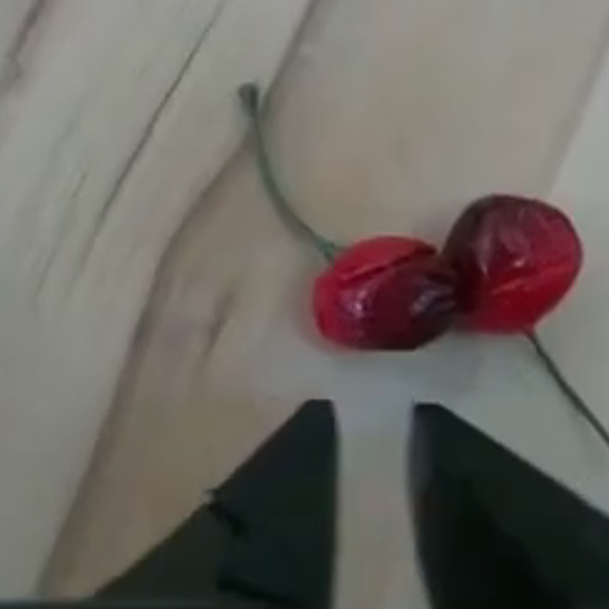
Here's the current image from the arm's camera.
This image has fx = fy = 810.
> Moving rightward in the image from the stem at pixel (530, 335), is the gripper heading toward or away from the small red berry at pixel (385, 285)?
Away from
> Seen by the camera, which item is not farther right, the stem at pixel (530, 335) or the small red berry at pixel (385, 285)?
The small red berry
